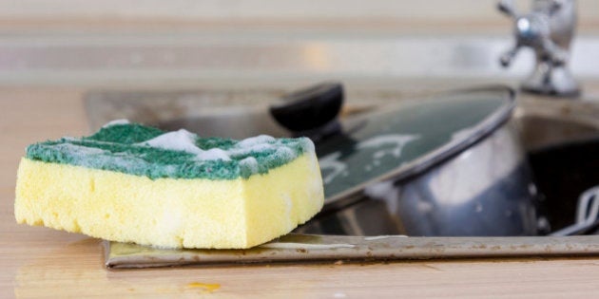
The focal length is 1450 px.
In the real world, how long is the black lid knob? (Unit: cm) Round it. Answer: The true length of the black lid knob, not its pixel size, is 4cm.
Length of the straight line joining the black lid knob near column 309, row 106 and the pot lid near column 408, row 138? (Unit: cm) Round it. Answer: In the real scene, the black lid knob near column 309, row 106 and the pot lid near column 408, row 138 are separated by 7cm, point to point.
